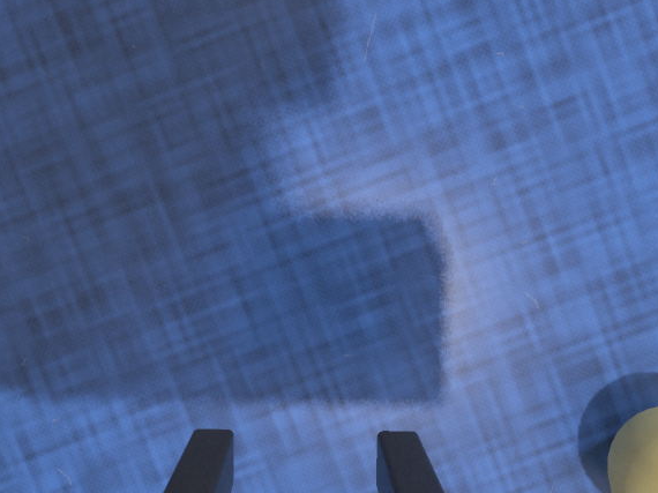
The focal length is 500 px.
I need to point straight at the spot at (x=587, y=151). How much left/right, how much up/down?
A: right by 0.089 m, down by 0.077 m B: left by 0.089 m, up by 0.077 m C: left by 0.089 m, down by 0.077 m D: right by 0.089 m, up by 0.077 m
D
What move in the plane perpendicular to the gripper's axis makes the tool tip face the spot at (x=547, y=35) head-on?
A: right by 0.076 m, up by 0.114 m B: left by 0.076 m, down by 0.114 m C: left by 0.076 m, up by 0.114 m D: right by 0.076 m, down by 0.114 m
A
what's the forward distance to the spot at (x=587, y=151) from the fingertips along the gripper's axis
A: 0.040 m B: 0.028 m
A
